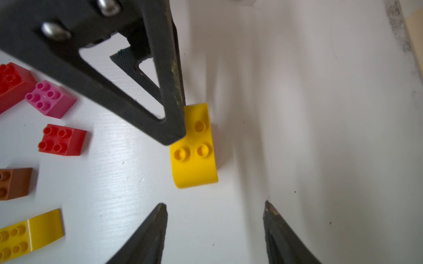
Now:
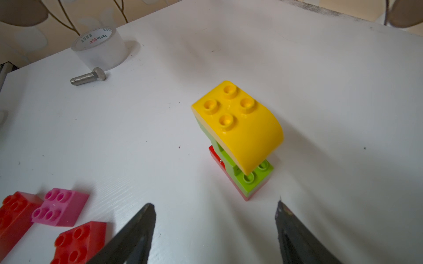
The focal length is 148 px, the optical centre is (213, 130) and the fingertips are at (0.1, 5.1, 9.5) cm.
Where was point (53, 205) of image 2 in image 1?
[43, 96]
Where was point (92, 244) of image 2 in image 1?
[71, 144]
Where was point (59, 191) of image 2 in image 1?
[49, 86]
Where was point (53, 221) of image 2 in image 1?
[43, 110]
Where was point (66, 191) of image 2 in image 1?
[56, 89]
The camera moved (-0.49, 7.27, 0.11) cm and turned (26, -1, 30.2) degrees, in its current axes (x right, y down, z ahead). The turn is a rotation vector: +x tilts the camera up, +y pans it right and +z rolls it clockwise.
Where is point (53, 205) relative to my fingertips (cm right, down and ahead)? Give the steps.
Same point in image 1: (43, 96)
Lens distortion: small, but non-square pixels can throw off triangulation
Depth by eye ≈ 15.8 cm
Right of the camera ≈ -17.1 cm
Down from the camera ≈ 7.5 cm
Offset = (right, down, depth) − fingertips = (-17.1, 7.5, 15.8) − (0.1, 5.1, 9.5) = (-17.2, 2.4, 6.3) cm
Between the fingers? no
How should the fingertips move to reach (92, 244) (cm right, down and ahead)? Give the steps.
Same point in image 1: (71, 144)
Lens distortion: small, but non-square pixels can throw off triangulation
Depth by eye ≈ 13.8 cm
Right of the camera ≈ -11.3 cm
Down from the camera ≈ 10.0 cm
Offset = (right, down, depth) − fingertips = (-11.3, 10.0, 13.8) − (0.1, 5.1, 9.5) = (-11.4, 4.9, 4.3) cm
Between the fingers? no
